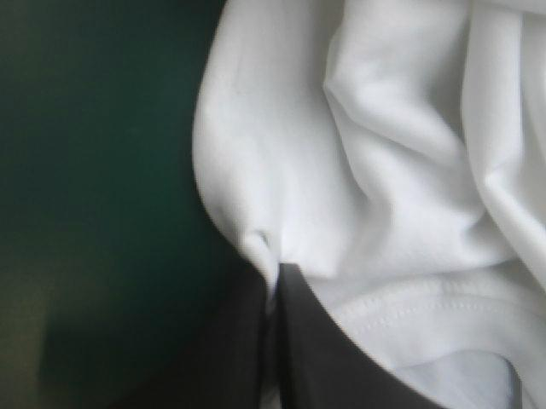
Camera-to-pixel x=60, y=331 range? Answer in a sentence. It's roughly 12.3 cm from the lens.
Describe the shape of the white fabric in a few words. Crumpled, with soft folds
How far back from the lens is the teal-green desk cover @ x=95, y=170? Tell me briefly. Around 12.7 cm.
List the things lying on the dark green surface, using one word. Cloth
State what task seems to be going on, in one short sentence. A gripper seems to be handling a piece of white fabric.
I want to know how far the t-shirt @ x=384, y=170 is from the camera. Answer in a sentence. That's 12.1 cm.
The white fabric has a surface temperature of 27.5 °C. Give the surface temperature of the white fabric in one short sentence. The white fabric's surface temperature is 27.5 °C.
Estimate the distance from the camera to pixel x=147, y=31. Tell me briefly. Somewhere near 13.2 cm.
